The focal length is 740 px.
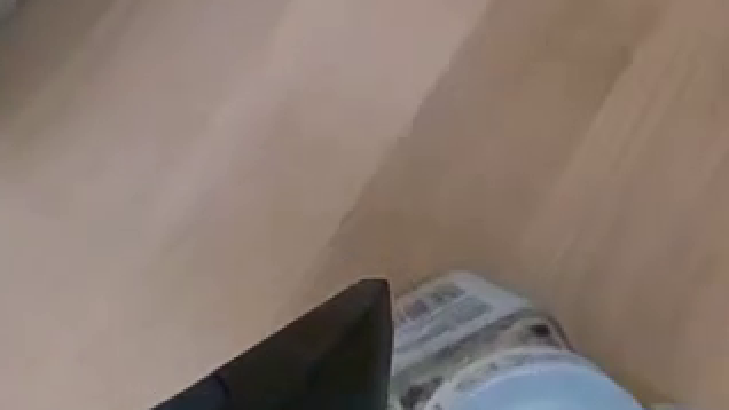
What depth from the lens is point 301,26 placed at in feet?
0.71

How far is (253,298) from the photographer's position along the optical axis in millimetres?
219

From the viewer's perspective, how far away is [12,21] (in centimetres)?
21.0

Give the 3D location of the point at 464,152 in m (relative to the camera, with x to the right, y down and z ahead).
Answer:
(0.031, -0.016, 0.224)

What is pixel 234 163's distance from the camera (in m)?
0.22

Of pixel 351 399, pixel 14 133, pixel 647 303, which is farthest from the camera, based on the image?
pixel 647 303

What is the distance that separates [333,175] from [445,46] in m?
0.05

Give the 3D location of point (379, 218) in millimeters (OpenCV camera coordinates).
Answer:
(5, 4, 222)

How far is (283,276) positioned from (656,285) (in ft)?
0.39

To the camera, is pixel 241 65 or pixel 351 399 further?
pixel 241 65

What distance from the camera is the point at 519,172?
22.6 cm

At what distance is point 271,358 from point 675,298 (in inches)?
7.42

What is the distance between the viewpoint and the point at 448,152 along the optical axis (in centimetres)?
22.3

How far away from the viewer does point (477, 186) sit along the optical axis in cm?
22.4

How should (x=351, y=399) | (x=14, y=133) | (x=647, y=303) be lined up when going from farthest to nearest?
(x=647, y=303)
(x=14, y=133)
(x=351, y=399)

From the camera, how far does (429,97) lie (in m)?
0.22

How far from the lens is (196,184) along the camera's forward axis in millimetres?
216

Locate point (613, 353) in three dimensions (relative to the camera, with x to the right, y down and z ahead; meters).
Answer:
(0.080, 0.048, 0.232)

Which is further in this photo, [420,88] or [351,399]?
[420,88]

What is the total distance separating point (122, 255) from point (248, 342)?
1.63 inches

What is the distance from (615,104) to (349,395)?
169 millimetres

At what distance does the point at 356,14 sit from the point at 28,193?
0.10 m
